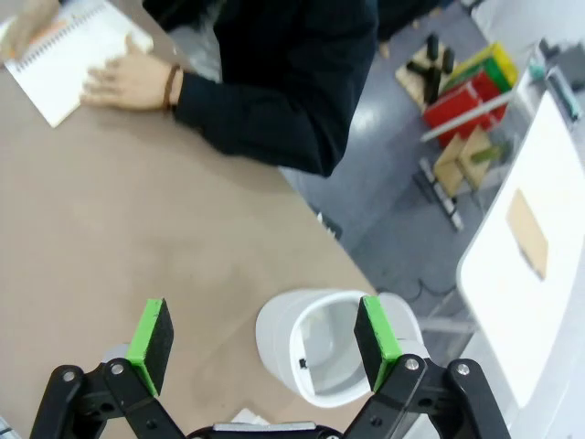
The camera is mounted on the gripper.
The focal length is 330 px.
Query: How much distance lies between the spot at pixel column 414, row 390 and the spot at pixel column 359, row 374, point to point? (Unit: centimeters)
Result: Around 35.3 cm.
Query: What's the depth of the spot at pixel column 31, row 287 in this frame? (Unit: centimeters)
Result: Its depth is about 34.7 cm.
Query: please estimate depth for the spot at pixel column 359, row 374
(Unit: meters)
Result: Somewhere near 0.401 m.
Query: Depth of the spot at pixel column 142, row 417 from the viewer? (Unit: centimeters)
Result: Somewhere near 7.2 cm.
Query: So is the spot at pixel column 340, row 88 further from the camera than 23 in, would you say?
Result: No.
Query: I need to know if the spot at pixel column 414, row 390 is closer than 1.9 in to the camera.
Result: No.
